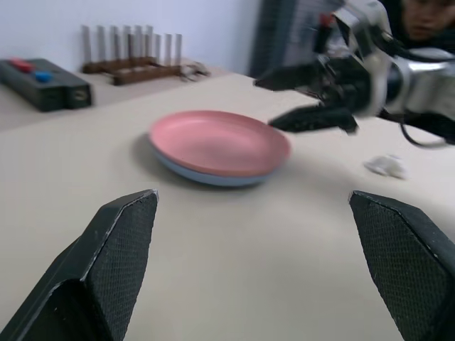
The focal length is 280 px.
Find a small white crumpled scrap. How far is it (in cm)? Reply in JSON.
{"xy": [384, 165], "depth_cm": 44.5}
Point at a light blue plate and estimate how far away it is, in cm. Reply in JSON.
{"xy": [213, 180], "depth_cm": 30.7}
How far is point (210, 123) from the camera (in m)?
0.458
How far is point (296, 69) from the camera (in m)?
0.310
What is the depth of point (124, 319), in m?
0.071
